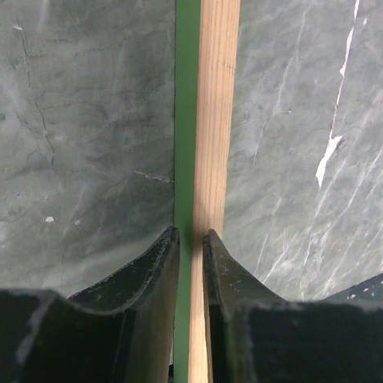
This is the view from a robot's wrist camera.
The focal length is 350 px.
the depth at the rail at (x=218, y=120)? Its depth is about 13.0 cm.
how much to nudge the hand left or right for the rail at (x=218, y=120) Should be 1.1 cm right.
